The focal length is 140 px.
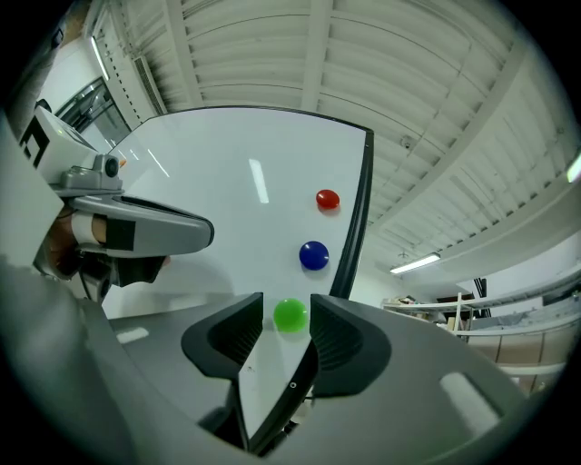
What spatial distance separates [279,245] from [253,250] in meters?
0.026

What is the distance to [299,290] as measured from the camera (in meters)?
0.121

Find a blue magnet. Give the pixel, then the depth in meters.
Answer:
(315, 255), 0.134 meters

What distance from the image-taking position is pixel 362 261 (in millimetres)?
2812

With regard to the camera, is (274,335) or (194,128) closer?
(274,335)

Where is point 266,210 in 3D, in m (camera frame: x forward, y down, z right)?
(0.149, -0.021, -0.025)

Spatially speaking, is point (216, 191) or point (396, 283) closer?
point (216, 191)

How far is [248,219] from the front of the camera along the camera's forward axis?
0.475 feet

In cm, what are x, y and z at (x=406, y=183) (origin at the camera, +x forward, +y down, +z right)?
(136.0, -56.0, 145.1)

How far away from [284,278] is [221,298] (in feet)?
0.211

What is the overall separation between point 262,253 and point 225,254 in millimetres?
38

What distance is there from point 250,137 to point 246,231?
0.595 ft

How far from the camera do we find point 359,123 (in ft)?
3.590

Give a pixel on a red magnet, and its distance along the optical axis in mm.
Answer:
(327, 201), 154 mm

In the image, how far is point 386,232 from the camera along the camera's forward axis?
2047 millimetres

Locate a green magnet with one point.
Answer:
(290, 315)

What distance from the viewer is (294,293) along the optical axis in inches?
4.71

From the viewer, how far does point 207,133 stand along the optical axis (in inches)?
8.87

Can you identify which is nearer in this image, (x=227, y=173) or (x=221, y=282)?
(x=221, y=282)

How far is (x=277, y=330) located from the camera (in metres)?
0.107
